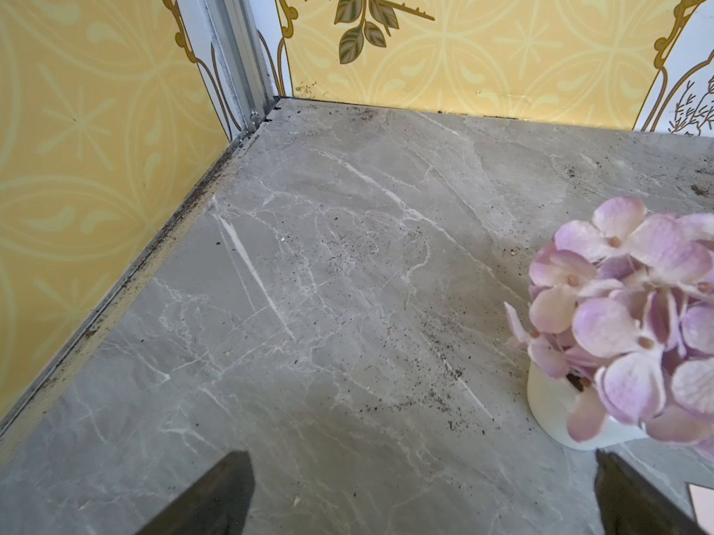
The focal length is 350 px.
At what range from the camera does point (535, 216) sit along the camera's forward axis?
275mm

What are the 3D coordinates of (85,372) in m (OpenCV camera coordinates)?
(-0.150, 0.056, 0.227)

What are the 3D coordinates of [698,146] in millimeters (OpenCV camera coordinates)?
(366, -122, 320)

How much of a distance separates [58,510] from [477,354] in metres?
0.214

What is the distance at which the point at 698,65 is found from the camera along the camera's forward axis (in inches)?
12.67

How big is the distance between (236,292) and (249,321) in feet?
0.090

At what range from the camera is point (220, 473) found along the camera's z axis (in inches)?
3.60

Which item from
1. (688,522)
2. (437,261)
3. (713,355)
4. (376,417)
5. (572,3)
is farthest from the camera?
(572,3)

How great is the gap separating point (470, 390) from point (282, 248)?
0.548ft

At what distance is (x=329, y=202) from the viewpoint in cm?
30.9

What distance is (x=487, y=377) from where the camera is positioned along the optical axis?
0.632 ft

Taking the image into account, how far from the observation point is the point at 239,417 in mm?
198

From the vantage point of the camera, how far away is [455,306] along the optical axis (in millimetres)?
227

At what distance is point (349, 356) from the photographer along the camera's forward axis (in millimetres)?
213

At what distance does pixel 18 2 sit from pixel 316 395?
0.929 feet

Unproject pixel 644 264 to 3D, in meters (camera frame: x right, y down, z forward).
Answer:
(0.097, -0.001, 0.104)

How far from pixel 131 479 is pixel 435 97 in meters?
0.429

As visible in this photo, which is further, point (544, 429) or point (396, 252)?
point (396, 252)

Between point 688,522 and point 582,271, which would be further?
point 582,271

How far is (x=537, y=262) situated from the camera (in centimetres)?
12.7

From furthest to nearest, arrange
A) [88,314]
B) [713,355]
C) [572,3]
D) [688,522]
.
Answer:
[572,3], [88,314], [713,355], [688,522]

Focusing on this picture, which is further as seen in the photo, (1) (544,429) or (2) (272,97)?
(2) (272,97)

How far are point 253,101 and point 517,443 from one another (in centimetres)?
44.4
